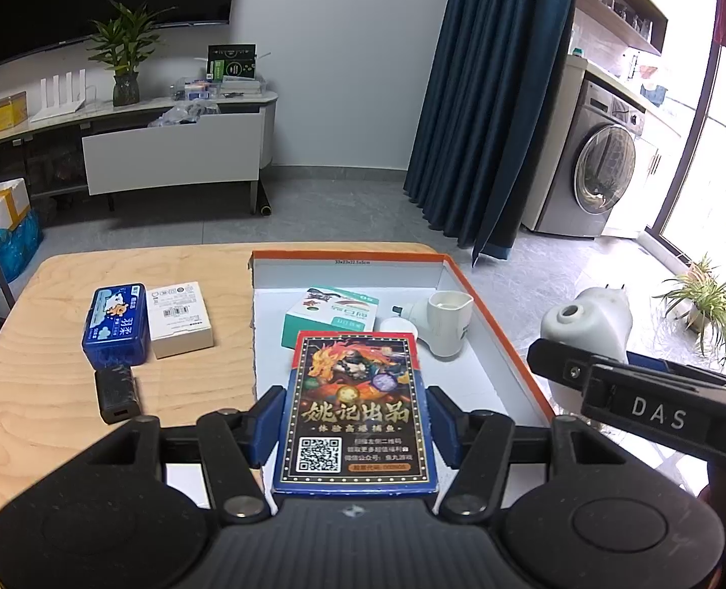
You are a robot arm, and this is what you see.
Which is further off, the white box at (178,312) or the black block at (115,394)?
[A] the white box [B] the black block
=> A
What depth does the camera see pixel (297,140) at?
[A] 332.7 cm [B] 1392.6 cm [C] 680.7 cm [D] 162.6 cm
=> D
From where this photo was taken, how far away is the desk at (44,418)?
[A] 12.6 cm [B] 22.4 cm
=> B
